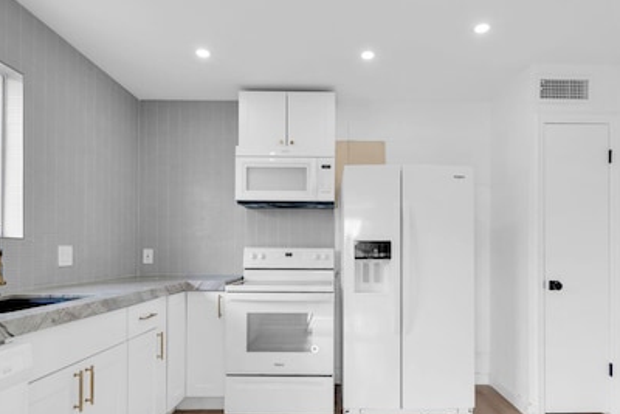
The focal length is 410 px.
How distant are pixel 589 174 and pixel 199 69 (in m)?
2.76

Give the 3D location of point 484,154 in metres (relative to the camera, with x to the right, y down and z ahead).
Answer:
(1.49, -0.43, 3.45)

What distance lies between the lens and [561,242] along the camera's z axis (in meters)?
2.64

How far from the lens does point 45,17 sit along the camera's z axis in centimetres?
251

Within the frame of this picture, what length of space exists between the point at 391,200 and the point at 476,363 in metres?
1.64

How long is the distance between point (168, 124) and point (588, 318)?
11.6 feet

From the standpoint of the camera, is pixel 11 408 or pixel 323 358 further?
pixel 323 358

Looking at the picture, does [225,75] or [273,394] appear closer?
[273,394]

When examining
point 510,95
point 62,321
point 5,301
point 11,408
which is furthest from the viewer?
point 510,95

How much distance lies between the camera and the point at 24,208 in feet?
7.55

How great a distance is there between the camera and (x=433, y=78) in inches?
121

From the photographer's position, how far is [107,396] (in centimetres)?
183

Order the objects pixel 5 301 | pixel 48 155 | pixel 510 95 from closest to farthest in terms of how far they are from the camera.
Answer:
pixel 5 301 < pixel 48 155 < pixel 510 95

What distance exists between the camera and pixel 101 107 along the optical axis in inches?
123

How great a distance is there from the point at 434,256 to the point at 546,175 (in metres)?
0.93

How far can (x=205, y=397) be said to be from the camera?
278cm

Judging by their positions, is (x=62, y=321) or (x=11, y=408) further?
(x=62, y=321)

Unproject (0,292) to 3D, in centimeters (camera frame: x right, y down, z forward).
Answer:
(-145, 42, 205)

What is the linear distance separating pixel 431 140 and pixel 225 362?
239 cm

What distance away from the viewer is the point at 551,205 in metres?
2.68

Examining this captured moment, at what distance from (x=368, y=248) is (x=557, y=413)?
5.59 feet

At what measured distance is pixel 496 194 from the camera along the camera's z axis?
3240 millimetres

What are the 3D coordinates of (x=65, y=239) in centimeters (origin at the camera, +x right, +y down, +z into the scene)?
(-146, 22, 263)
